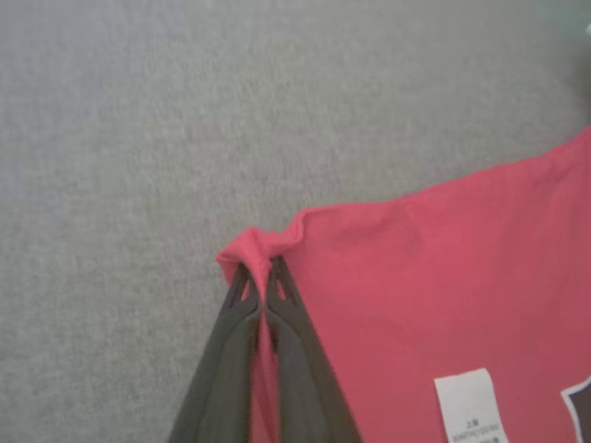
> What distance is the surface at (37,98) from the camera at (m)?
0.126 m or so.
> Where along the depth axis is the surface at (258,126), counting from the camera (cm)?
It's about 14.4 cm away.
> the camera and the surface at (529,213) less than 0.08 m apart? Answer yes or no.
no
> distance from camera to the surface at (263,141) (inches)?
5.6 in.
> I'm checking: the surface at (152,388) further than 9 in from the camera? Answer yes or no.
no
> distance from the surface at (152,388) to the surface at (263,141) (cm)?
About 11.2 cm, straight-line.
